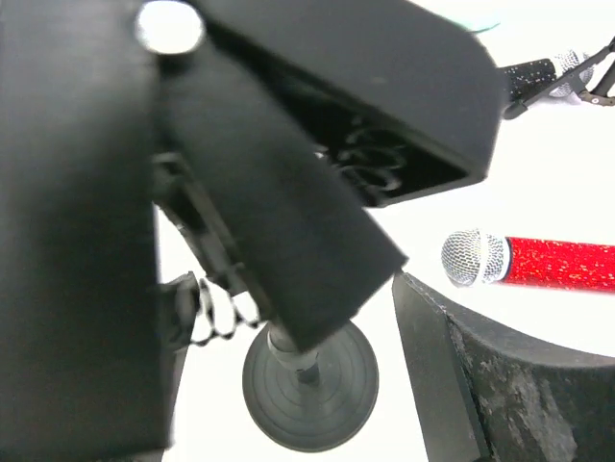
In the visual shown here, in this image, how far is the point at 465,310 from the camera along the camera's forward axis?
102 mm

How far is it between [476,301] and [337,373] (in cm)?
13.4

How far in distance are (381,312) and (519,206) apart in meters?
0.174

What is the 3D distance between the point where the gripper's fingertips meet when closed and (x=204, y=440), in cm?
21.4

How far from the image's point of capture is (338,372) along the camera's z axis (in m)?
0.306

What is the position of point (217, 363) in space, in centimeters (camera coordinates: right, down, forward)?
(-7.8, 11.0, 31.7)

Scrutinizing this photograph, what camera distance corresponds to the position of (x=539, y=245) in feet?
0.999

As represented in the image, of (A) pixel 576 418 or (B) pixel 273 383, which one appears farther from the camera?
(B) pixel 273 383

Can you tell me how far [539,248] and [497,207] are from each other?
7.4 centimetres

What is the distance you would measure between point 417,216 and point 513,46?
0.287m

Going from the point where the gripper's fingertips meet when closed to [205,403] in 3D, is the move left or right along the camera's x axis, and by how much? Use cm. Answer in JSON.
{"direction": "left", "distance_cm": 7.9}

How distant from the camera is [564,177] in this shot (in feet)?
1.235

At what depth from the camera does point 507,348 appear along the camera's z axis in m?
0.073

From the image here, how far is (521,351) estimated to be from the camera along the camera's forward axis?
0.236 ft

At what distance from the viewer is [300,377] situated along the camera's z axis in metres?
0.304

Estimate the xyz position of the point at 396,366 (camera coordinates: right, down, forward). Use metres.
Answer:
(0.070, 0.108, 0.305)

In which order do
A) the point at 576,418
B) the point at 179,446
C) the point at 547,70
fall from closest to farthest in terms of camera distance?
1. the point at 576,418
2. the point at 179,446
3. the point at 547,70

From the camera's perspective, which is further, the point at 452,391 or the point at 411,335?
the point at 411,335

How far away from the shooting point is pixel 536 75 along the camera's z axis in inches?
15.49

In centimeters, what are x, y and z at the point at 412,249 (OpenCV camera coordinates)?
(9.6, 1.6, 35.3)

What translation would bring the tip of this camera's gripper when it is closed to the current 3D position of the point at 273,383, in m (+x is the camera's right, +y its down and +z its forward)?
(-0.024, 0.103, 0.157)

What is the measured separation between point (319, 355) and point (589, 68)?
0.398m

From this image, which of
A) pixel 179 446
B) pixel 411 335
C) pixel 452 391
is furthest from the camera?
pixel 179 446

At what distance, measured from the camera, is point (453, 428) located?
90 millimetres

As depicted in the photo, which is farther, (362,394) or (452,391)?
(362,394)

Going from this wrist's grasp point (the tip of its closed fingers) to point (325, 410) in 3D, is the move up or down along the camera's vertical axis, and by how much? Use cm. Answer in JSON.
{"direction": "down", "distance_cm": 11.9}
